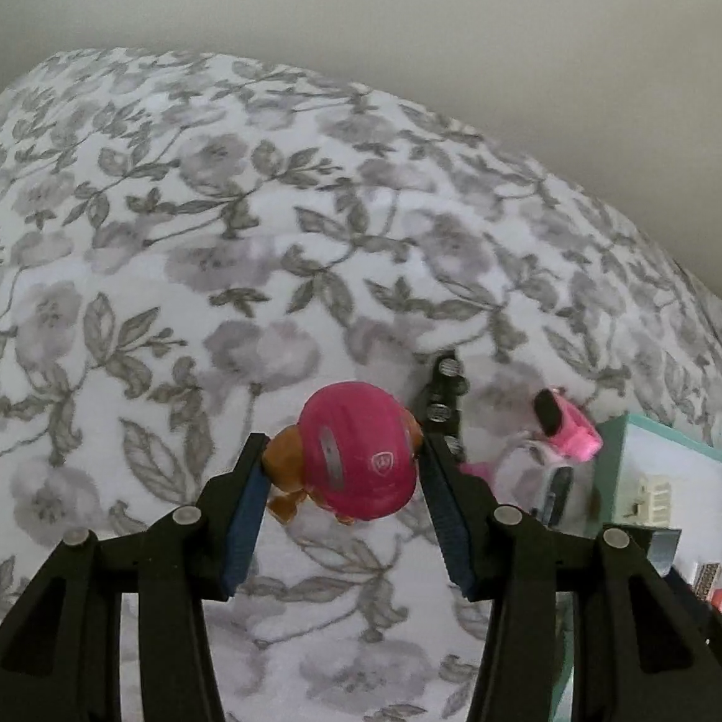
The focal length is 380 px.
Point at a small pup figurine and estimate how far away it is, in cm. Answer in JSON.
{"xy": [349, 450], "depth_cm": 9.5}
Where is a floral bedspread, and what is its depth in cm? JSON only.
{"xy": [125, 276], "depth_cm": 22.7}
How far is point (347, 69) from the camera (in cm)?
37.5
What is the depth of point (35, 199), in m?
0.248
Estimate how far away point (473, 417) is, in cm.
23.0
